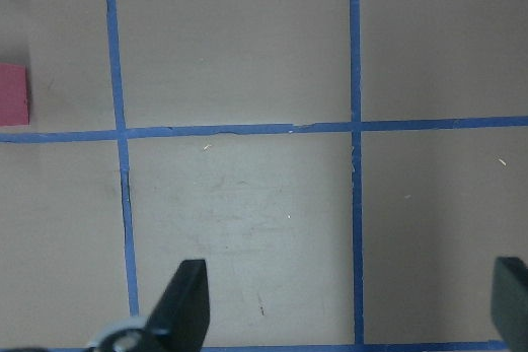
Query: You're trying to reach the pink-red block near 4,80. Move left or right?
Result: left
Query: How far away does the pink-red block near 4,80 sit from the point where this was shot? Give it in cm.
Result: 45.2 centimeters
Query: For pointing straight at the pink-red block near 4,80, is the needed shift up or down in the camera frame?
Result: up
